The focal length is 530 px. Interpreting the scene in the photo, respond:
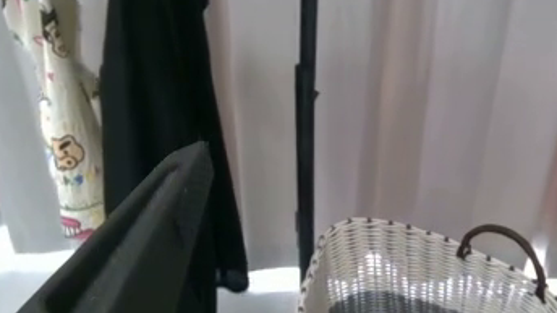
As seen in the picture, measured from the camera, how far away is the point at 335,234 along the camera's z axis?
34.65 inches

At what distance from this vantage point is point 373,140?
1.126 meters

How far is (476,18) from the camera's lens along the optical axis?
96.1 centimetres

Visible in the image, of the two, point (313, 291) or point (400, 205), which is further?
point (400, 205)

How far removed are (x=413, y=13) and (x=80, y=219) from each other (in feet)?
2.211

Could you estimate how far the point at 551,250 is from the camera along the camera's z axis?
47.49 inches

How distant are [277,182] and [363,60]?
359mm

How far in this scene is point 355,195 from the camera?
1.197 m

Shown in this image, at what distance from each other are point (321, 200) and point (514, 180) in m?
0.443

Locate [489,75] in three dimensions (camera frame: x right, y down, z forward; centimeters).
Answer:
(42.5, -16.5, 100.9)

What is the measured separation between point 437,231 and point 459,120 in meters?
0.294

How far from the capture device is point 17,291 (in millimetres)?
1345

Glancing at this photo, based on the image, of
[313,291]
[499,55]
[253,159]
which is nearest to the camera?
[313,291]

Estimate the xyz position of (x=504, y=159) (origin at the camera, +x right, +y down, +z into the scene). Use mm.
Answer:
(496, 6, 1094)

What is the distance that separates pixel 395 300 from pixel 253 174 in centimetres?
46.4

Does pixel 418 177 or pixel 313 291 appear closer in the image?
pixel 313 291

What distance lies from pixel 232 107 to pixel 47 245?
0.635 meters

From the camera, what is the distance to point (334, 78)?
42.28 inches

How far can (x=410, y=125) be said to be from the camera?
109.8 centimetres

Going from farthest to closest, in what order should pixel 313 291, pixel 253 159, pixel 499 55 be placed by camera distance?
pixel 253 159 → pixel 499 55 → pixel 313 291

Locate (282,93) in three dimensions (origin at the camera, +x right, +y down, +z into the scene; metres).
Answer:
(0.012, -0.132, 1.116)

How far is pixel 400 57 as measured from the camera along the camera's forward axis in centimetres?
103.1
